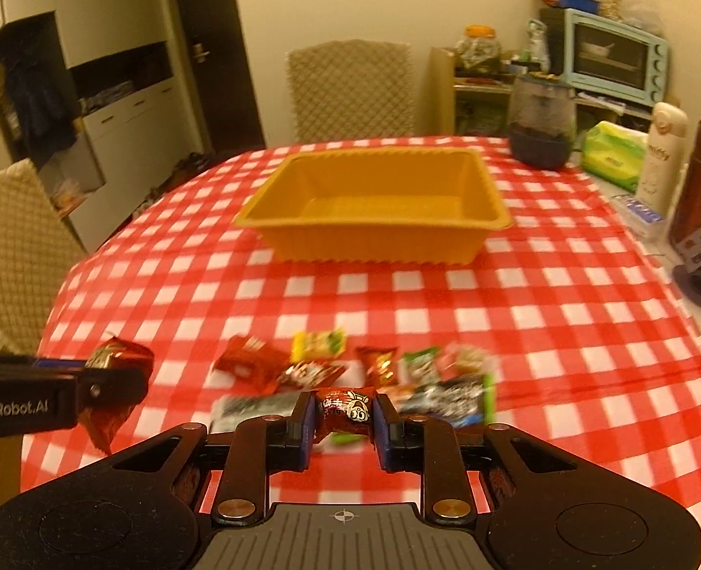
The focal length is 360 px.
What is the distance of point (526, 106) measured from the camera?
513mm

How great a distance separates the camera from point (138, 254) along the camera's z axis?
46.5 centimetres

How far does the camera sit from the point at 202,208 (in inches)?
21.98

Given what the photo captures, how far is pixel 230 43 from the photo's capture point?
8.183 ft

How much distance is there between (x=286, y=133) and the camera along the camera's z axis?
148.5 cm

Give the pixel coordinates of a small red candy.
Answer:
(347,407)

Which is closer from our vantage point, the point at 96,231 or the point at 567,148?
the point at 567,148

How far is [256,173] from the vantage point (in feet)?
2.08

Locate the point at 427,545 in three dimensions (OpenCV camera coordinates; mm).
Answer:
(12, 39, 45)

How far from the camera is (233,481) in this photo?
0.06 meters

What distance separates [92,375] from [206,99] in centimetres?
345.9

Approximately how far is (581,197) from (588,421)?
386mm

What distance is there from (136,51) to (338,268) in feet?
9.82

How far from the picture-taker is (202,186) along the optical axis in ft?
2.06

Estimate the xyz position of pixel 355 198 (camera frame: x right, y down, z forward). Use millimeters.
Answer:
(7, -123, 511)

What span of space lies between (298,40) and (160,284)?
1266 mm

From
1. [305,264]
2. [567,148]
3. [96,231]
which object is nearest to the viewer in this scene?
[305,264]

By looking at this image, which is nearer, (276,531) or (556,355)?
(276,531)
